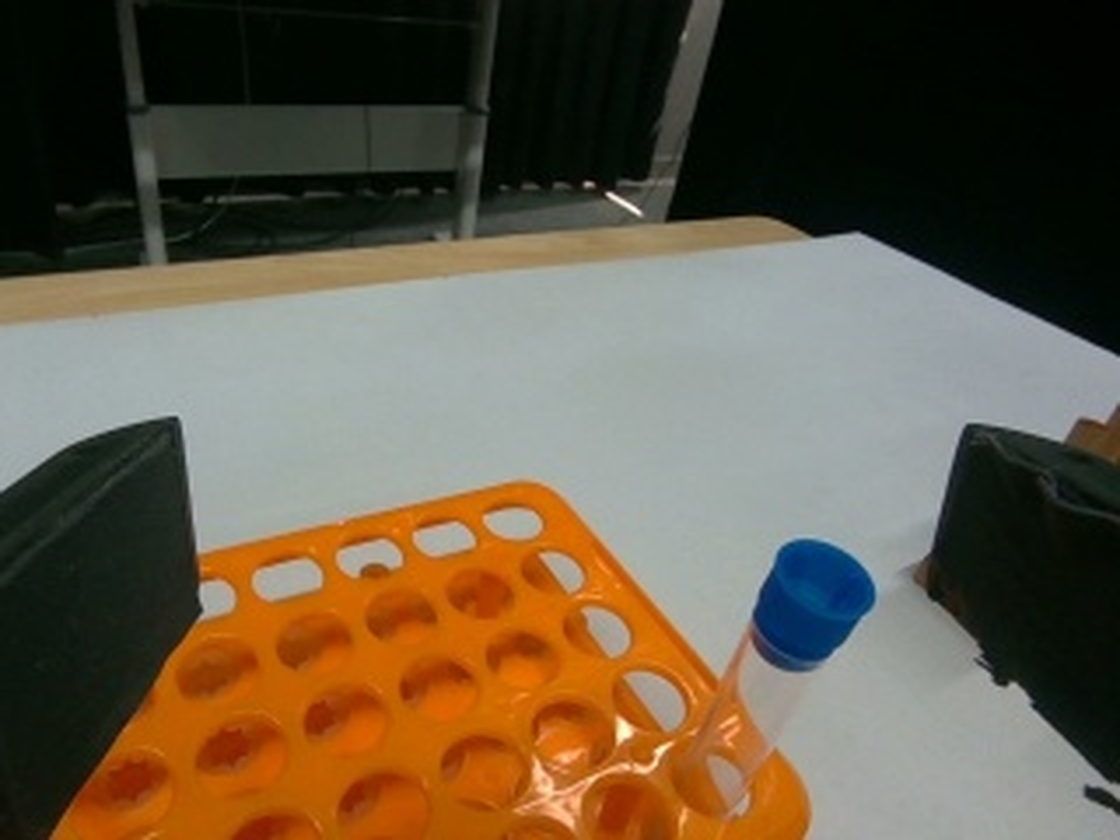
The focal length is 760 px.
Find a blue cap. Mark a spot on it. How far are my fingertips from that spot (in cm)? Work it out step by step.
Where the fingertips would meet: pixel (555, 471), depth ≈ 11.4 cm
Blue cap: pixel (817, 596), depth ≈ 12.5 cm
Ahead = object depth - fingertip depth = 12.5 - 11.4 = 1.1 cm
Right of the fingertips ≈ 4.4 cm
Down from the fingertips ≈ 2.1 cm
Total distance = sqrt(ahead^2 + right^2 + down^2) = sqrt(1.1^2 + 4.4^2 + 2.1^2) = 5.0 cm
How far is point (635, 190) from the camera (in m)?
2.722
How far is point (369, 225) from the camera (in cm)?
213.7
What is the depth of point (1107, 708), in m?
0.065
